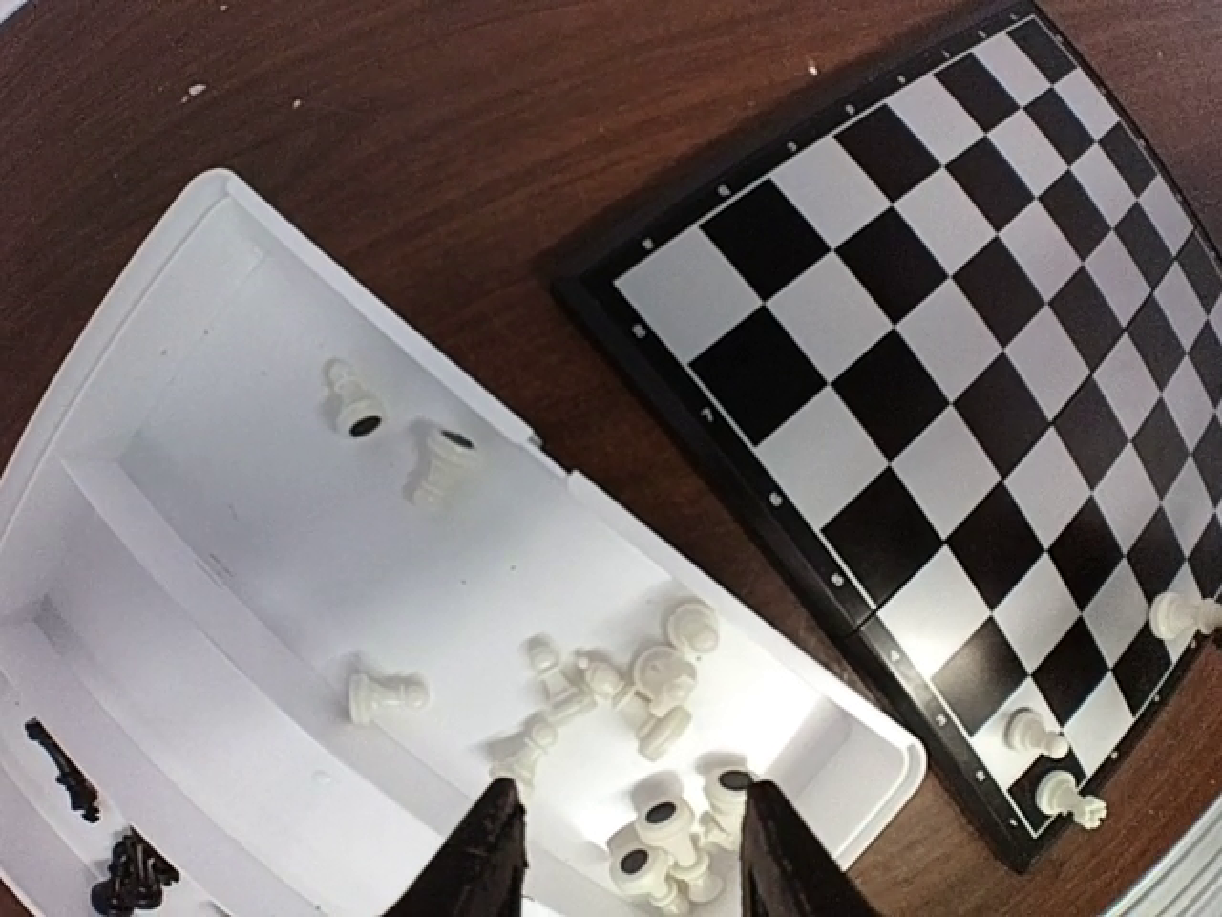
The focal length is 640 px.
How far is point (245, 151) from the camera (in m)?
0.192
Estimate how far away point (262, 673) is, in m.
0.159
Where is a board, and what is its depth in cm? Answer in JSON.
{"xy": [923, 325], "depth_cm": 19.2}
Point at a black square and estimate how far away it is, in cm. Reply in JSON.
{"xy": [757, 373], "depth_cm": 18.7}
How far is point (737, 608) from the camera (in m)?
0.158
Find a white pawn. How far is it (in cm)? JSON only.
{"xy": [1058, 797], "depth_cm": 18.0}
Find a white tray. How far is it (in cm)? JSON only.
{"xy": [210, 553], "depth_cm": 18.3}
